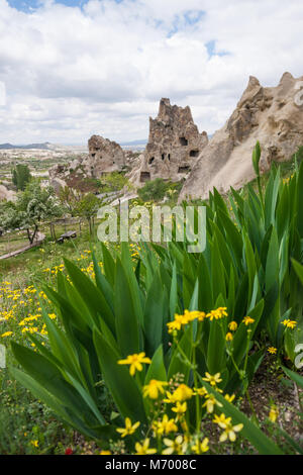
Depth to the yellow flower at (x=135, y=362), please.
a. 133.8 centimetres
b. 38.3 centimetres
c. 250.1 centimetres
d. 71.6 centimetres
b. 38.3 centimetres

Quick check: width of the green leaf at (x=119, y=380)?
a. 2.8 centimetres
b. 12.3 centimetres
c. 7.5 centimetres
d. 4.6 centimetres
a. 2.8 centimetres

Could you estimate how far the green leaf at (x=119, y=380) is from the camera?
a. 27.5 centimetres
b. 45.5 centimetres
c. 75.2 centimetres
b. 45.5 centimetres

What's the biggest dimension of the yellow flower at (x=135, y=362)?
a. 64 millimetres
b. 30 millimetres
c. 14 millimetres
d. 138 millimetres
b. 30 millimetres

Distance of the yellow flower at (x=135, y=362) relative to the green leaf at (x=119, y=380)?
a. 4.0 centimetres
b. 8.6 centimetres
b. 8.6 centimetres

